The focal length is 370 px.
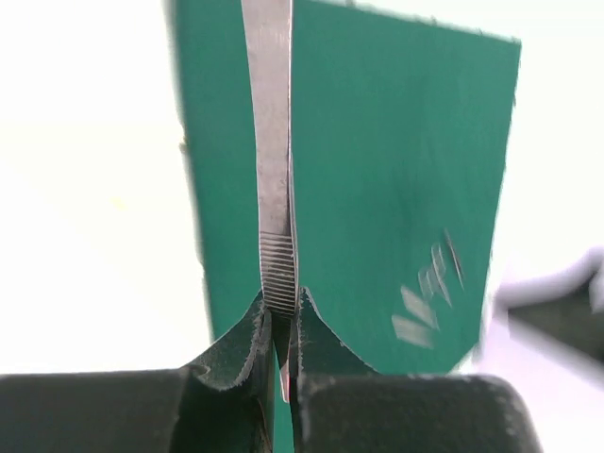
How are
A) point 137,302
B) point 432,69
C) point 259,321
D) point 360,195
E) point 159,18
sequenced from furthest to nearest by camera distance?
1. point 432,69
2. point 360,195
3. point 137,302
4. point 159,18
5. point 259,321

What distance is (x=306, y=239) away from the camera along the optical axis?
34.0 centimetres

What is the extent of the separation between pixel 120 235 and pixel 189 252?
0.049 metres

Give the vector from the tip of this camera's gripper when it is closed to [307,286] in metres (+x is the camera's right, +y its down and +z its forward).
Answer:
(0.007, 0.030, 0.208)

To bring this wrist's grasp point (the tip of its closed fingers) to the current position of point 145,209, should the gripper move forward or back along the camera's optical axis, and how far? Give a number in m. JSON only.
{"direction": "forward", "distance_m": 0.088}

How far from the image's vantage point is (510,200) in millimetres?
694

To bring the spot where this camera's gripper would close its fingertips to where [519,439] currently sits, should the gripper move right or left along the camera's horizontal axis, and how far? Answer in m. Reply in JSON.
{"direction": "right", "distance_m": 0.026}

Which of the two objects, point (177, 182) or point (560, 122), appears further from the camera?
point (560, 122)

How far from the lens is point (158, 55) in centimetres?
22.0

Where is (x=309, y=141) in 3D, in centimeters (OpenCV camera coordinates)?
(0.1, -7.5, 31.4)

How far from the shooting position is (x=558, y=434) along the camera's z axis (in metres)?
0.722

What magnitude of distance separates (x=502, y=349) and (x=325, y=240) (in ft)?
2.108

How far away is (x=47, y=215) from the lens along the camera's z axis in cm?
20.0

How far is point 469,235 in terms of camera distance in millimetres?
595

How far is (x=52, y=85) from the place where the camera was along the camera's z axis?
0.189 meters

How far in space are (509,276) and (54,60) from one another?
83.9 centimetres

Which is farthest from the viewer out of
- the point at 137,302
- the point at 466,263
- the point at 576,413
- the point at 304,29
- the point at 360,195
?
the point at 576,413

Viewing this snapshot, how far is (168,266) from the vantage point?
10.08 inches

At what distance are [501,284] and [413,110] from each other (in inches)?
21.19

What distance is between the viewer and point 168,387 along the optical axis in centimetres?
3.3

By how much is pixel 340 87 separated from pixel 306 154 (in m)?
0.069

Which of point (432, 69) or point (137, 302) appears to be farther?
point (432, 69)

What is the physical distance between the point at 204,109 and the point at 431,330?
490mm

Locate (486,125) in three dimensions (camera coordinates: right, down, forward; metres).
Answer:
(0.266, -0.156, 0.545)

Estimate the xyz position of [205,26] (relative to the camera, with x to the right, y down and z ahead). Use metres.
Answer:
(-0.065, -0.129, 0.232)

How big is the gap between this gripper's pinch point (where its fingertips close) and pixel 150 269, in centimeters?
14.0

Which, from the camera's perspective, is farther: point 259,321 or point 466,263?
point 466,263
